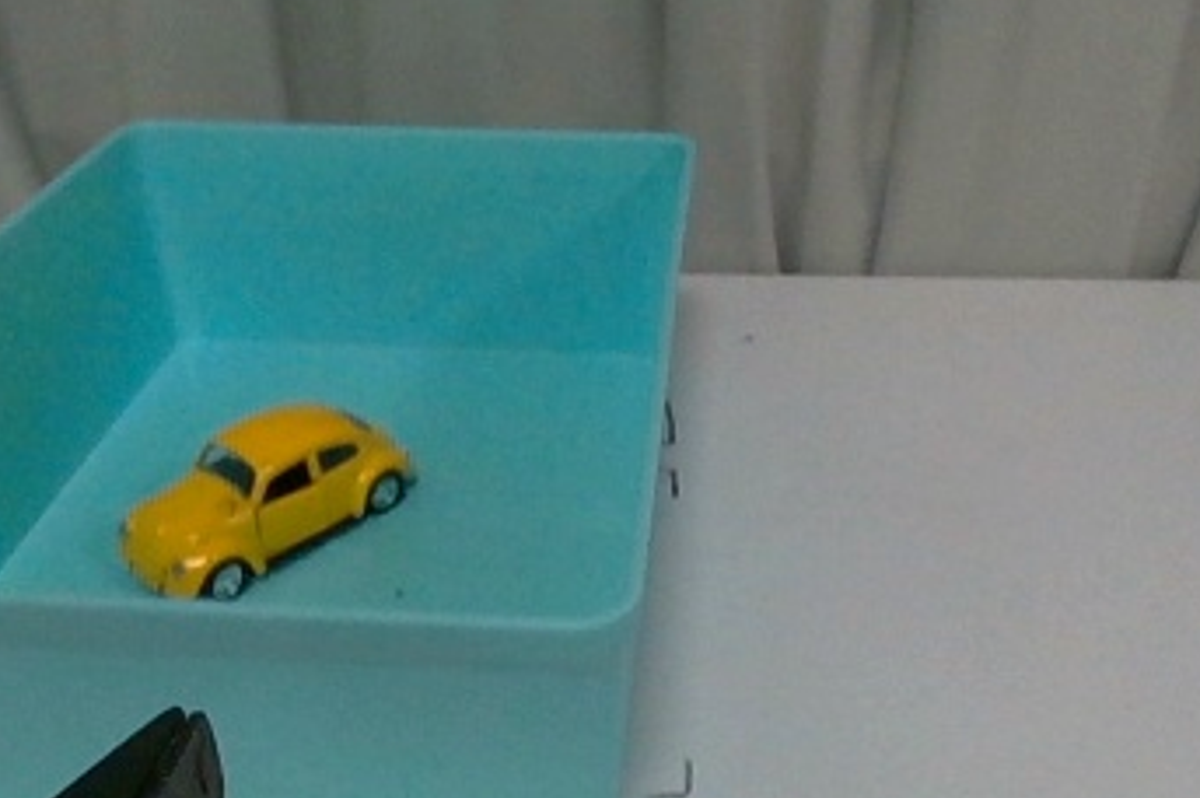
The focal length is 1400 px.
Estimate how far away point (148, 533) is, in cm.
46.3
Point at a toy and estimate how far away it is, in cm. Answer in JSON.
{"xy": [295, 474], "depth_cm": 47.8}
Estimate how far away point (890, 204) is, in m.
0.652
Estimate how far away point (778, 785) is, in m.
0.438
